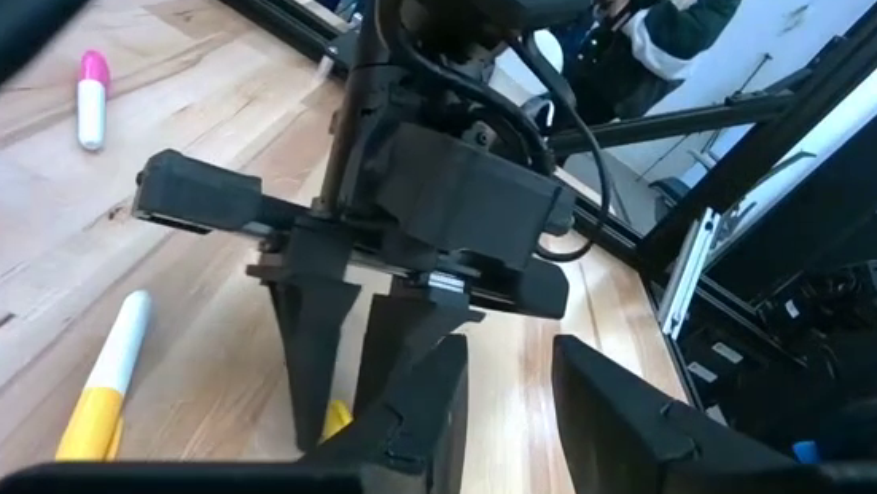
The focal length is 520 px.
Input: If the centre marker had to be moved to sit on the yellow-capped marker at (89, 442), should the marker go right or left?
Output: left
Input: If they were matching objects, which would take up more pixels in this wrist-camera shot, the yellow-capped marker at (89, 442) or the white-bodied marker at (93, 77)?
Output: the yellow-capped marker
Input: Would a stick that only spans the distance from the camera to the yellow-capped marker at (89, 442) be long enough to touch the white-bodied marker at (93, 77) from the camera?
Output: no
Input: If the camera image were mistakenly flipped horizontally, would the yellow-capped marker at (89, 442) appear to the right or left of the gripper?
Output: right
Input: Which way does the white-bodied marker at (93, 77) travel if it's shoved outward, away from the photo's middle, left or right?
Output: left
